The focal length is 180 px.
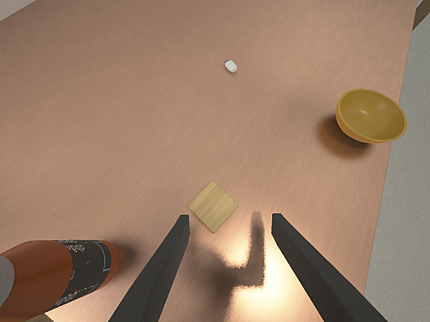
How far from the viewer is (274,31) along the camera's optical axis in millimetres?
333

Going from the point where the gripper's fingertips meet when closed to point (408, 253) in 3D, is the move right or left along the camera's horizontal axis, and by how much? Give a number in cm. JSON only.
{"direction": "right", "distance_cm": 86.6}

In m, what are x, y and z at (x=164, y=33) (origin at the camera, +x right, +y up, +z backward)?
(-0.093, 0.234, -0.331)

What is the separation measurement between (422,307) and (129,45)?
1356 mm

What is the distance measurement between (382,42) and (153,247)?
19.28 inches

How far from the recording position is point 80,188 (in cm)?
21.5

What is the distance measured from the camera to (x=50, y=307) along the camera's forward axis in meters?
0.116

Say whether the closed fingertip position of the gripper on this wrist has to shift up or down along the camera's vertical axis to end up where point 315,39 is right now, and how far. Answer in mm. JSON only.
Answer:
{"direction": "up", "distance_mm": 276}

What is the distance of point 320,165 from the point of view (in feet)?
0.743

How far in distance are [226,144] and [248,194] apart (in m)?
0.071

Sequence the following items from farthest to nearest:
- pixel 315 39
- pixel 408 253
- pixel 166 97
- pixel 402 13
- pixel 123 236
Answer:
pixel 408 253, pixel 402 13, pixel 315 39, pixel 166 97, pixel 123 236

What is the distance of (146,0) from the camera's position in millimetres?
374

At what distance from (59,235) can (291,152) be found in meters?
0.284

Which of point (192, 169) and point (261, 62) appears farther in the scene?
point (261, 62)

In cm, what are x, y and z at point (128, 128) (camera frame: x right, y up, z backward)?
(-12.0, 4.5, -24.9)

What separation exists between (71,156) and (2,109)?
14.6 cm

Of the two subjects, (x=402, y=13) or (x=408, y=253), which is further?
(x=408, y=253)

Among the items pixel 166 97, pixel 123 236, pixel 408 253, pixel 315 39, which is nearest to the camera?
pixel 123 236

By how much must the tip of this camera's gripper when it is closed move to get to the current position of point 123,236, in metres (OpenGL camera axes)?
(-0.113, -0.023, -0.028)

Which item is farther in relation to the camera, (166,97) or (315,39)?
(315,39)

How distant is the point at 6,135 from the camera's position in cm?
24.5

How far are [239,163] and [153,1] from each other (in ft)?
1.301

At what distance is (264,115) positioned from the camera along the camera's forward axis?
257 millimetres

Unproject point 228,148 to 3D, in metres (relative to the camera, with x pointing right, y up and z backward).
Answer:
(0.018, 0.016, -0.236)

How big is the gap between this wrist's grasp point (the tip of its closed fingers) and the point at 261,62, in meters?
0.268

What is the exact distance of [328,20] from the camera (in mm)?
346

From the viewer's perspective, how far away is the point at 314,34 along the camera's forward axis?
0.330 metres
